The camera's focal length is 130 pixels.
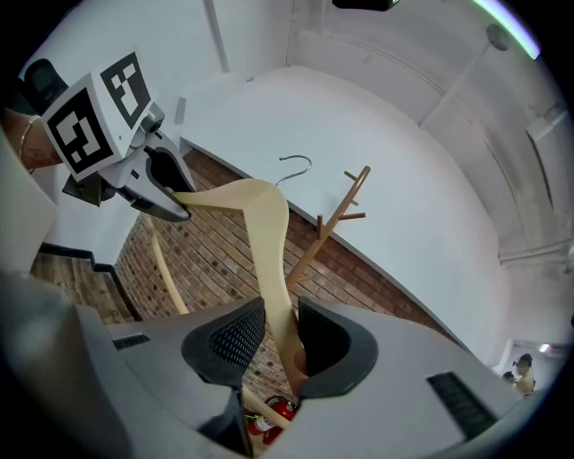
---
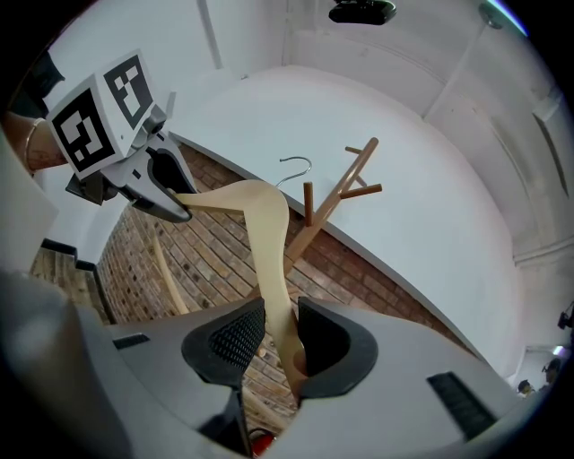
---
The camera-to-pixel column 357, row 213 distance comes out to 18.2 in.
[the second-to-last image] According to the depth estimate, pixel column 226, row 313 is 2.9 in from the camera.
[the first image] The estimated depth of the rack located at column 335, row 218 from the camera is 18.3 in.
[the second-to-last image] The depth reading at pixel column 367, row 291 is 27.1 in.
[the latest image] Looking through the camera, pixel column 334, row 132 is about 23.4 in away.
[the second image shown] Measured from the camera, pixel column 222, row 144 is 23.8 in away.
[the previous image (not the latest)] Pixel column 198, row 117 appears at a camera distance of 34.7 in.
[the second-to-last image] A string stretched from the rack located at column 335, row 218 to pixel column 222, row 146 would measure 33.5 in.
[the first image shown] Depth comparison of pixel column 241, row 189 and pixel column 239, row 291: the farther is pixel column 239, row 291.
